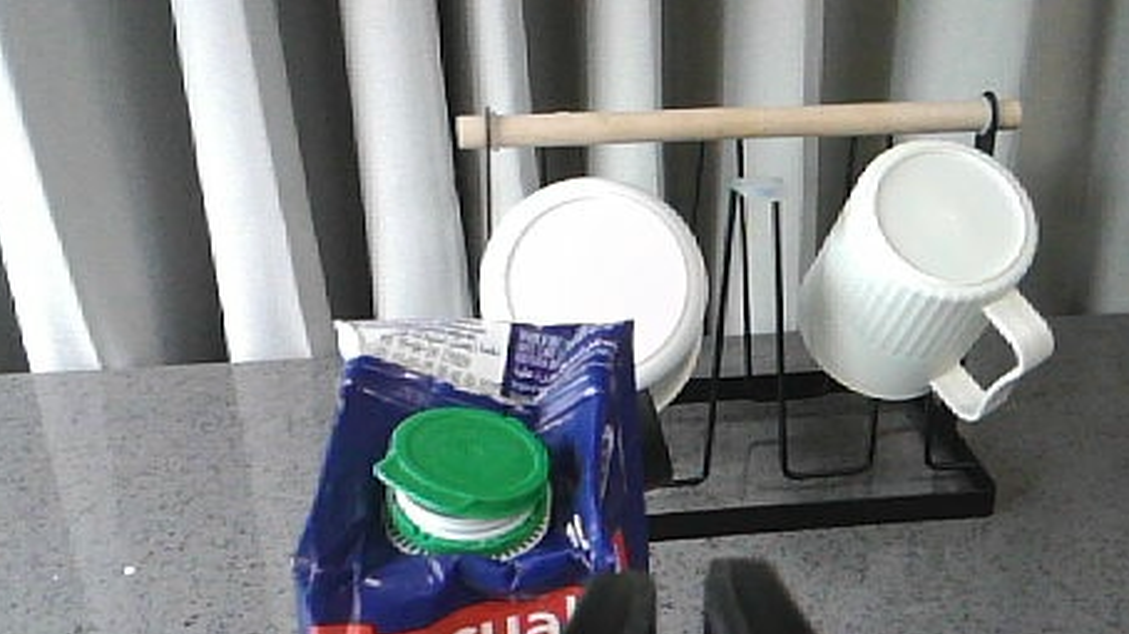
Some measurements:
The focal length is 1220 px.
A grasp on the cup seen at (x=921, y=259) requires a jaw opening of about 10.0 cm.
The cup seen at (x=921, y=259) appears at a camera distance of 48.3 cm.
